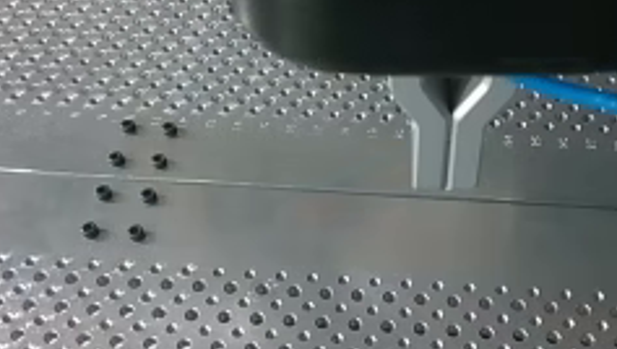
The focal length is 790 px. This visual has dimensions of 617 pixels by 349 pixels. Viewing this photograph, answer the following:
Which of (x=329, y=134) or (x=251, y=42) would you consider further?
(x=251, y=42)

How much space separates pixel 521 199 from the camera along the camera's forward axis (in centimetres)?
53.2

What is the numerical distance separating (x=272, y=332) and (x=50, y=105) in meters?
0.256

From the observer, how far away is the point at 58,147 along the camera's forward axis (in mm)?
585

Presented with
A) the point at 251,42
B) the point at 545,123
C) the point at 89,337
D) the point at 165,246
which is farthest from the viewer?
the point at 251,42

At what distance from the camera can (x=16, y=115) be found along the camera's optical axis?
1.989 ft

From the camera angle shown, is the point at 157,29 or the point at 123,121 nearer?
the point at 123,121

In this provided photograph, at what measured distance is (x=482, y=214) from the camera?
52.6 cm

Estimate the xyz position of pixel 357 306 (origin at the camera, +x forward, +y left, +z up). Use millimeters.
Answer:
(491, -31, -81)

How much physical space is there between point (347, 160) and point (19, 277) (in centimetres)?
22.4

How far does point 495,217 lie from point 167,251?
0.217 meters

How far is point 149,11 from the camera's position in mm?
671

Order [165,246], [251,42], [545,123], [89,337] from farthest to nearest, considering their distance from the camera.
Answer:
1. [251,42]
2. [545,123]
3. [165,246]
4. [89,337]

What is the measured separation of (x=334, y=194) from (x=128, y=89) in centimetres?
18.7

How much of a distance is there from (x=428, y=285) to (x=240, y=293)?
0.117m

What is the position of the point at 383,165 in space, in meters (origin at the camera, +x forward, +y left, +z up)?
(0.557, -0.053, 0.006)

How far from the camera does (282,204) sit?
1.776ft

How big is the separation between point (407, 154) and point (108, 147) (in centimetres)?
21.4

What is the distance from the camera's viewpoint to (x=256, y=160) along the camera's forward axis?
0.567 metres

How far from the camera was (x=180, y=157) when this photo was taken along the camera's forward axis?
0.572 meters

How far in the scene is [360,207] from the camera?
536 mm

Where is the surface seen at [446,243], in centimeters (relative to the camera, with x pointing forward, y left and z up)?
(51.5, -9.0, -4.5)

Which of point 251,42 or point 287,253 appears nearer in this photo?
point 287,253
